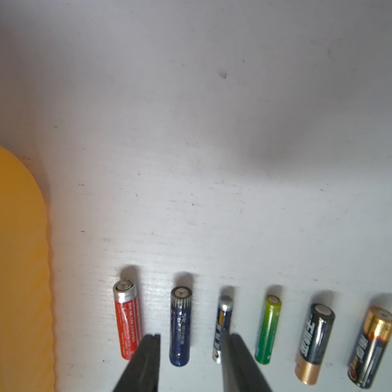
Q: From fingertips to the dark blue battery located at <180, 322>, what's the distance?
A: 2.5 in.
